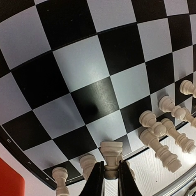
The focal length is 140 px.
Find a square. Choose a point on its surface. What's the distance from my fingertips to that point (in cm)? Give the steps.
Where the fingertips would meet: at (109, 168), depth ≈ 9.3 cm
Square: at (82, 70), depth ≈ 9.4 cm
Ahead = object depth - fingertip depth = 9.4 - 9.3 = 0.1 cm
Right of the fingertips ≈ -1.9 cm
Down from the fingertips ≈ -7.1 cm
Total distance = √(ahead² + right² + down²) = √(0.1² + (-1.9)² + (-7.1)²) = 7.4 cm
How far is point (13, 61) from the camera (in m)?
0.074
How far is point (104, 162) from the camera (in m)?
0.142
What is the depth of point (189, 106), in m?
0.158
